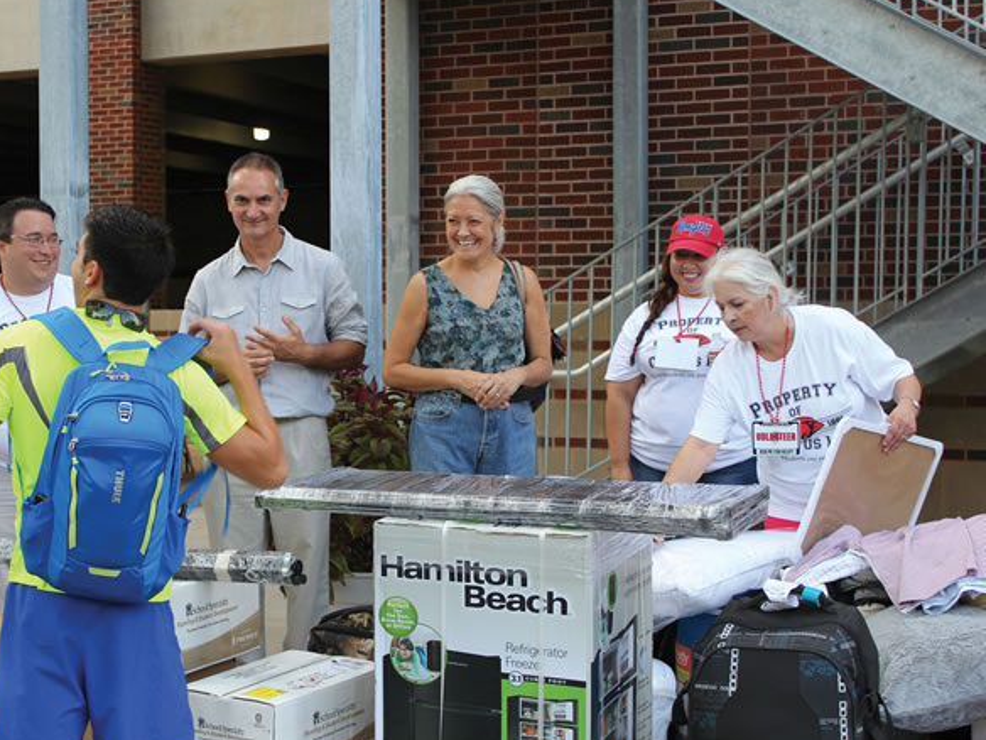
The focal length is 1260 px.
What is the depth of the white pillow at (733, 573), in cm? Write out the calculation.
Edges: (651, 589), (799, 539)
Real size ~ 40.8 cm
Size in the image = sqrt((799 - 651)**2 + (589 - 539)**2) = 156 px
Depth = focal length * real size / size in the image = 1260 * 40.8 / 156 = 329.5 cm
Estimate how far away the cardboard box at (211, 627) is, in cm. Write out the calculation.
Edges: (175, 626), (263, 626)
Real size ~ 24.0 cm
Size in the image = 263 - 175 = 88 px
Depth = focal length * real size / size in the image = 1260 * 24.0 / 88 = 343.6 cm
